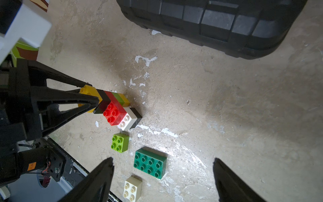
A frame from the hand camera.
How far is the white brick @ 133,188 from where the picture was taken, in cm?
23.0
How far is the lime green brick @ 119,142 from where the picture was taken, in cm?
25.0
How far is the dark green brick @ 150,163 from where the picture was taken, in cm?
21.9
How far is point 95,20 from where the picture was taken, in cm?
34.8
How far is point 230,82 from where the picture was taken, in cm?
19.3
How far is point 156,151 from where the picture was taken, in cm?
23.8
